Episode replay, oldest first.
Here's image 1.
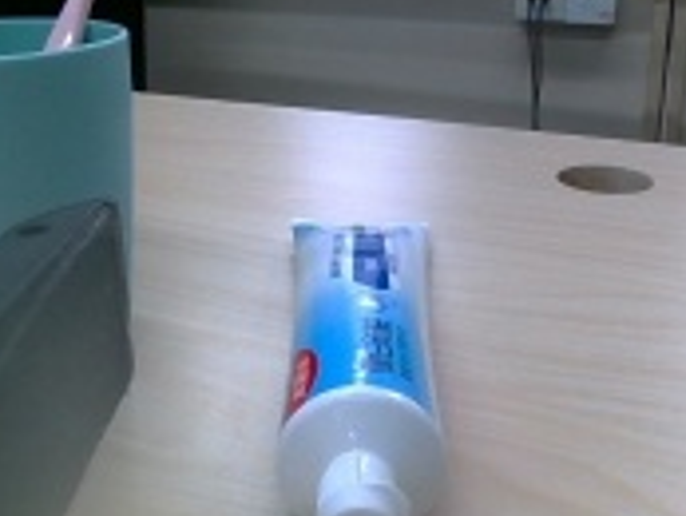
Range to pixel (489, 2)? 1.45 metres.
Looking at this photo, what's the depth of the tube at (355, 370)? 0.20 metres.
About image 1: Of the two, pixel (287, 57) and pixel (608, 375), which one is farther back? Pixel (287, 57).
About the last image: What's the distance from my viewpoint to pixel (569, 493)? 0.21 metres.
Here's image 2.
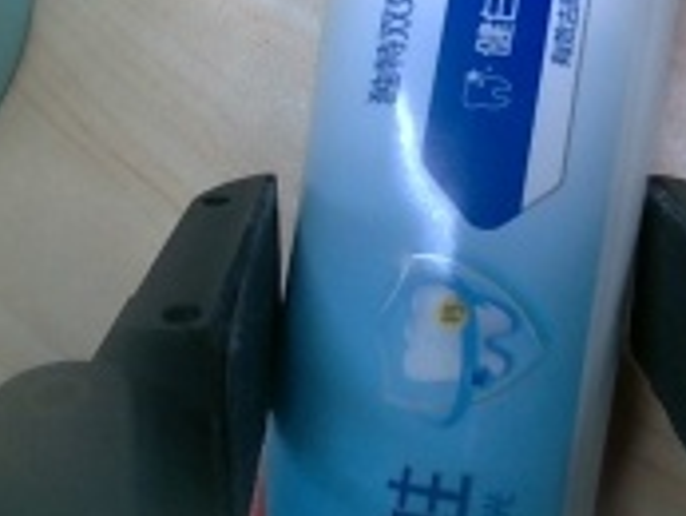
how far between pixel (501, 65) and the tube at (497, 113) 0.01 metres.
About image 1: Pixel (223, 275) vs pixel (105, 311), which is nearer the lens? Pixel (105, 311).
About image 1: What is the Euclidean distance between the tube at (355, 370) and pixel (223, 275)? 0.15 metres.
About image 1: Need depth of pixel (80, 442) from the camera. 0.09 metres.
